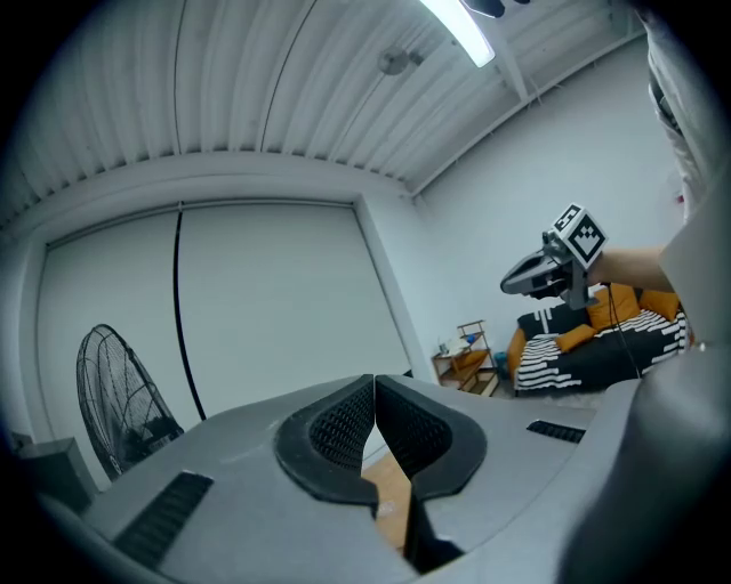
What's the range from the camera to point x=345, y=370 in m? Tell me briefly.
Approximately 1.30 m.
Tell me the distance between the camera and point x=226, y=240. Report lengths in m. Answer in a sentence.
That's 1.09 m.
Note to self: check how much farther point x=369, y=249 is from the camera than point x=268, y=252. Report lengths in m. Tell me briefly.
By about 0.57 m.
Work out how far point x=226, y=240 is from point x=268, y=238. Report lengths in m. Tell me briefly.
approx 0.34 m
